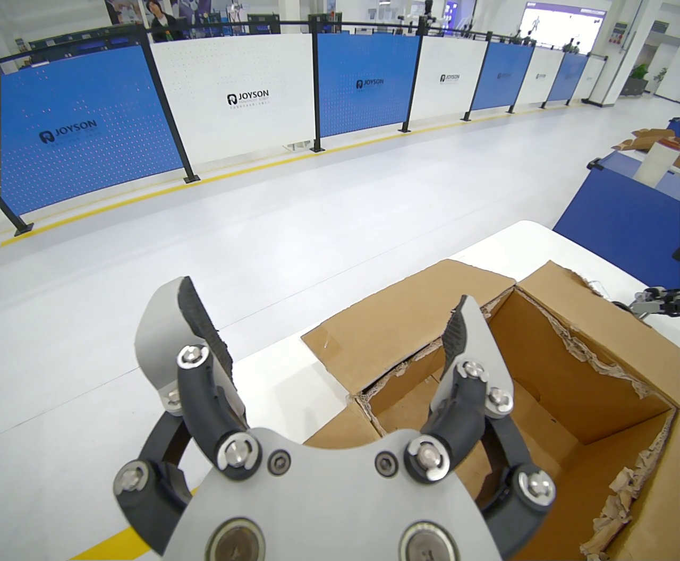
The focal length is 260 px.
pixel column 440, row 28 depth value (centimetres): 285
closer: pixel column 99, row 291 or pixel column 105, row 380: pixel column 105, row 380
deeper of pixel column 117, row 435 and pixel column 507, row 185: pixel column 507, row 185
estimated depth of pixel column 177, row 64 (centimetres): 182
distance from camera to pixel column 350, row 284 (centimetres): 150
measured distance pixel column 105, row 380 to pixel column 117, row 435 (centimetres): 28
